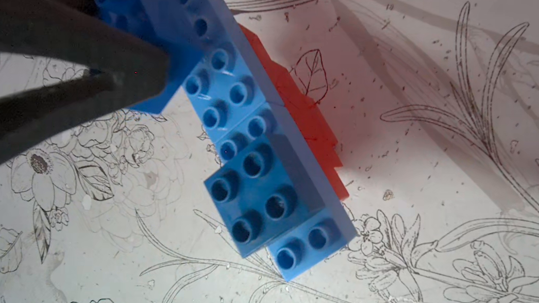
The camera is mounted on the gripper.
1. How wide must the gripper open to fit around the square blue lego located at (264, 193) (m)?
roughly 0.034 m
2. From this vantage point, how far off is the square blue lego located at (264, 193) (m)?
roughly 0.122 m
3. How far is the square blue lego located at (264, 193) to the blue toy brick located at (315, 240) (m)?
roughly 0.026 m
